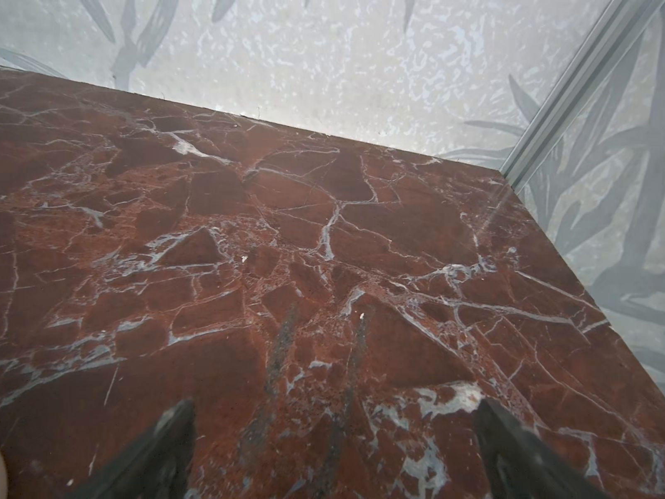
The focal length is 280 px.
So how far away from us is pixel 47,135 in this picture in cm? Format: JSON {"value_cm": 27.8}
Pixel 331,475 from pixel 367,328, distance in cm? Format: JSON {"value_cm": 8.7}
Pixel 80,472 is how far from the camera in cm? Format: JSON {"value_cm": 12.6}
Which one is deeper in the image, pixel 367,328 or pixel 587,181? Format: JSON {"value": "pixel 587,181"}
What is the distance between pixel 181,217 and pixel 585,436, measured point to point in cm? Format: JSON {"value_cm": 33.8}
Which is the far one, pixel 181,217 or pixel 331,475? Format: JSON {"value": "pixel 181,217"}
